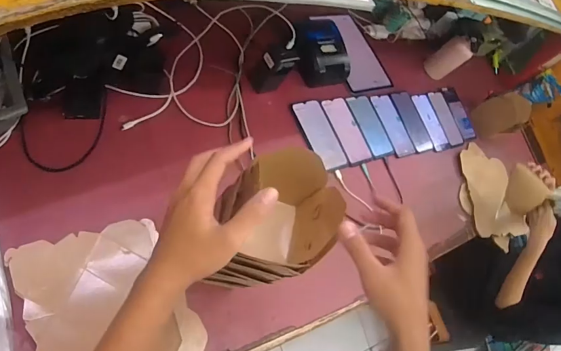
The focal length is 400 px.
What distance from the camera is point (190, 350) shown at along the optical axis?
0.600 m

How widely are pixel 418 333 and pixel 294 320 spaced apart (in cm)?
39.5

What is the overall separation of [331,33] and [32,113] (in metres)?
0.679

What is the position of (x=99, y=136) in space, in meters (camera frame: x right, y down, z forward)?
(-0.323, -0.081, 0.683)

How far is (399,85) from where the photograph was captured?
1055 mm

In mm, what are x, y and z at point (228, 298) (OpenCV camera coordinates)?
(-87, 209, 661)

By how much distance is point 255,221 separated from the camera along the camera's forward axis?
0.355 metres

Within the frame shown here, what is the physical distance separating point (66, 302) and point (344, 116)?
0.695m

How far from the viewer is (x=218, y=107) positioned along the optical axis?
81.0 cm

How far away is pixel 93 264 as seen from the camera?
1.902 ft

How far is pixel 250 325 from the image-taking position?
67.2 cm

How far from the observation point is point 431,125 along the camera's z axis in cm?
105.4

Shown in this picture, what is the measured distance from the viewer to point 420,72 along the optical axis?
3.729 feet

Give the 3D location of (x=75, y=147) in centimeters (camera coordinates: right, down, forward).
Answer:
(-36.0, -6.3, 65.6)

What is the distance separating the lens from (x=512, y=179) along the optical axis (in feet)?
2.958
